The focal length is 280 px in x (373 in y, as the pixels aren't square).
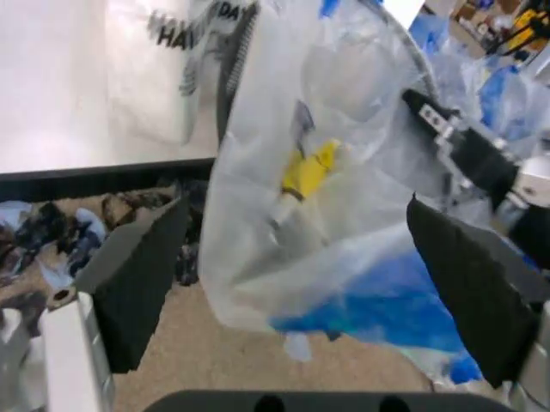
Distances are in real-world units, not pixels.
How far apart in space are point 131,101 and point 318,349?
1.487 feet

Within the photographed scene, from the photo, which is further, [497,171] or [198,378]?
[198,378]

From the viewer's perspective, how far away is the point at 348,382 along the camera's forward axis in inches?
21.18

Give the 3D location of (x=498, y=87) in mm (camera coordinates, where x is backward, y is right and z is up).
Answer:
(-788, 635, 257)

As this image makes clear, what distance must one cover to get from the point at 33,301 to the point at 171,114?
0.966 feet

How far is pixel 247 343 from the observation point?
49.6 centimetres

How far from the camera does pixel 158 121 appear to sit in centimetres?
33.1

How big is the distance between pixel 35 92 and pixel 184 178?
264mm

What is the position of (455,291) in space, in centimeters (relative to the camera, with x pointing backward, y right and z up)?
(-9.4, 6.2, -2.1)

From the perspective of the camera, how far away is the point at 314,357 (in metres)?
0.535

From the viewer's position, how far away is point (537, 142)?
68.9 centimetres

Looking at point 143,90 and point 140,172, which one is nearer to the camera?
point 143,90

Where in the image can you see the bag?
(335, 197)

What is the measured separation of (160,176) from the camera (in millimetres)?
552

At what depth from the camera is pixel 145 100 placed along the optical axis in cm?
32.3

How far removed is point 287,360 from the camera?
51.1 cm

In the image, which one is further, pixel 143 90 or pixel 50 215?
pixel 50 215

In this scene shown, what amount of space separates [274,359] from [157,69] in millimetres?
397
